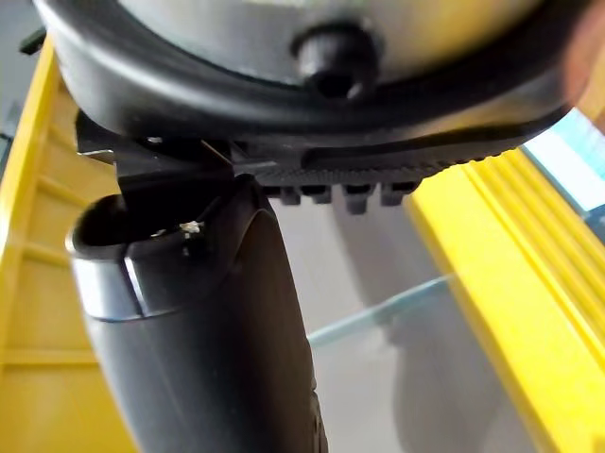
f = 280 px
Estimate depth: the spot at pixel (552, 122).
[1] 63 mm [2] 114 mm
[1] 63 mm

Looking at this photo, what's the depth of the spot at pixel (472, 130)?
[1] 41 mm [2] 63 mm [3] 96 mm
[2] 63 mm

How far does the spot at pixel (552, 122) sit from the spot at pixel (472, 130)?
19 mm.

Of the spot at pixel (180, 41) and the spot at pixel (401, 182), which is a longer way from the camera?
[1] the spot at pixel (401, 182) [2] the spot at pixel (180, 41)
[1] the spot at pixel (401, 182)

